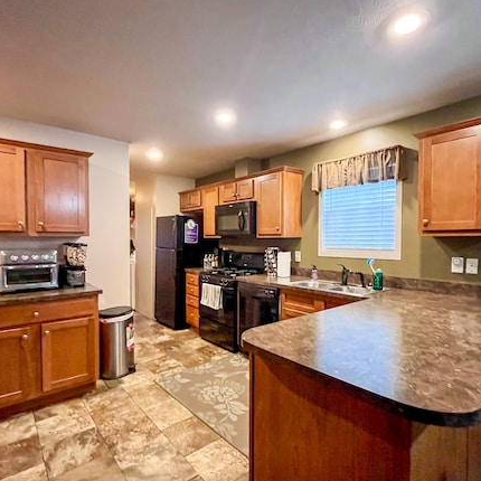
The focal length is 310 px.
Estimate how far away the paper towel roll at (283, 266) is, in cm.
393.4
